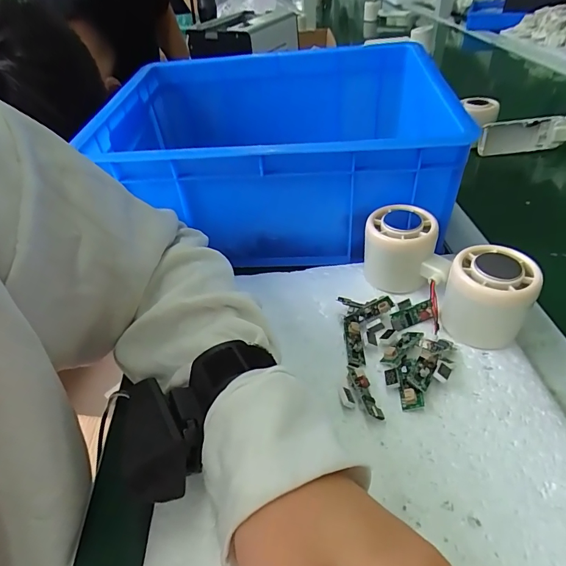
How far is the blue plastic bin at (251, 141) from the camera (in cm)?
44.5
